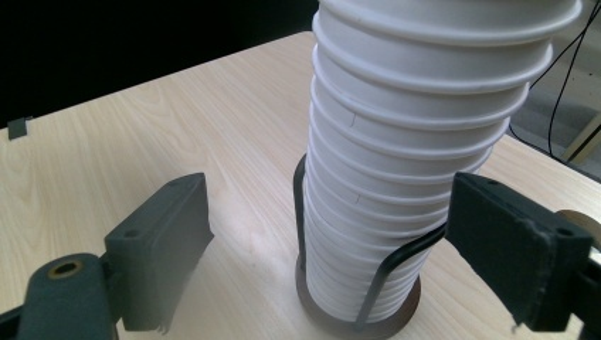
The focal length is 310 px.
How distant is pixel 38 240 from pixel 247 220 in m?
0.209

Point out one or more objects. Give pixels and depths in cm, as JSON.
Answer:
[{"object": "holder", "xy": [377, 282], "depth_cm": 17.4}]

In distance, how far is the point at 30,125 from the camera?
0.432 meters

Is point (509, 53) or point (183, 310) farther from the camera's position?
point (183, 310)

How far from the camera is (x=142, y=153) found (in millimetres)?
392

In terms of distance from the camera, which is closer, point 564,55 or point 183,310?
point 183,310

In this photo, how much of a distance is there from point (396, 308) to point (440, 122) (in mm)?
186

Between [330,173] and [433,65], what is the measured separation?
0.218 ft

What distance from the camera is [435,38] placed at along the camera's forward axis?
0.085m

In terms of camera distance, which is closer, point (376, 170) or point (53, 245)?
point (376, 170)

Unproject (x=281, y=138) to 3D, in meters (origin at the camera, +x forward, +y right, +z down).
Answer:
(0.409, -0.025, -0.042)

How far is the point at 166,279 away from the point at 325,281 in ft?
0.531

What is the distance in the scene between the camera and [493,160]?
38.1 cm

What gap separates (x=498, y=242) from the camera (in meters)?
0.077

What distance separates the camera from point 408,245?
15.7 cm

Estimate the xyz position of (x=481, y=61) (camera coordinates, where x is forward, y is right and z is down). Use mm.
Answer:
(91, 54, -32)

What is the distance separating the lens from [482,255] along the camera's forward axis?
83 millimetres

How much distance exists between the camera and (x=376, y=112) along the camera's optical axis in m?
0.108
